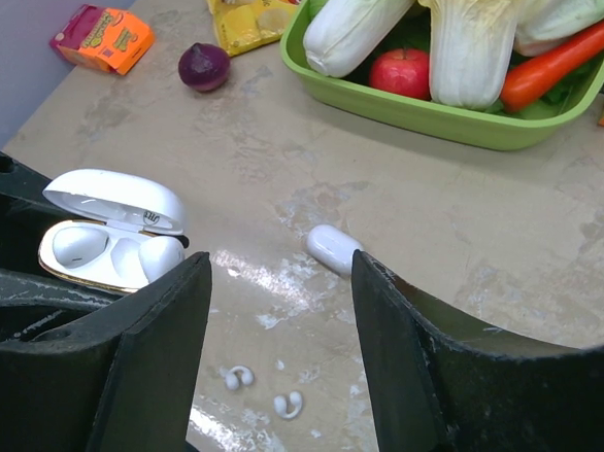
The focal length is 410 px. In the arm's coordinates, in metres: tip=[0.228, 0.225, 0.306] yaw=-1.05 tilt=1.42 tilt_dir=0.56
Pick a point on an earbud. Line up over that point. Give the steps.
Earbud: at (75, 245)
Where the gripper would land: (350, 377)
Gap right in the image ≈ -0.066 m
Gap up in the image ≈ 0.000 m
Image right, in the arm's axes = (cos(yaw), sin(yaw)) = (cos(-1.05), sin(-1.05)) = (0.498, -0.867)
Image up, in the arm's axes = (-sin(yaw), cos(yaw)) = (0.867, 0.498)
Move = gap right * image right + gap up * image up = -0.066 * (0.498, -0.867) + 0.000 * (0.867, 0.498) = (-0.033, 0.057) m
Target = tip + move = (0.228, 0.225) + (-0.033, 0.057) = (0.195, 0.282) m
Length of the move = sqrt((-0.033)^2 + 0.057^2) = 0.066 m
Already lined up (within 0.02 m)? 0.066 >= 0.02, so no
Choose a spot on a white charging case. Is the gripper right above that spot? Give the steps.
White charging case: at (126, 205)
Where the gripper would land: (350, 377)
Gap right in the image ≈ -0.046 m
Gap up in the image ≈ 0.010 m
Image right, in the arm's axes = (cos(yaw), sin(yaw)) = (cos(-1.05), sin(-1.05)) = (0.498, -0.867)
Image up, in the arm's axes = (-sin(yaw), cos(yaw)) = (0.867, 0.498)
Move = gap right * image right + gap up * image up = -0.046 * (0.498, -0.867) + 0.010 * (0.867, 0.498) = (-0.014, 0.045) m
Target = tip + move = (0.228, 0.225) + (-0.014, 0.045) = (0.214, 0.270) m
Length of the move = sqrt((-0.014)^2 + 0.045^2) = 0.047 m
Lined up (within 0.02 m)? 0.047 >= 0.02, so no
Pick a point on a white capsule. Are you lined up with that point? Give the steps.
White capsule: at (330, 245)
Where the gripper would land: (350, 377)
Gap right in the image ≈ -0.008 m
Gap up in the image ≈ 0.128 m
Image right, in the arm's axes = (cos(yaw), sin(yaw)) = (cos(-1.05), sin(-1.05)) = (0.498, -0.867)
Image up, in the arm's axes = (-sin(yaw), cos(yaw)) = (0.867, 0.498)
Move = gap right * image right + gap up * image up = -0.008 * (0.498, -0.867) + 0.128 * (0.867, 0.498) = (0.107, 0.071) m
Target = tip + move = (0.228, 0.225) + (0.107, 0.071) = (0.335, 0.296) m
Length of the move = sqrt(0.107^2 + 0.071^2) = 0.128 m
Lined up (within 0.02 m)? 0.128 >= 0.02, so no
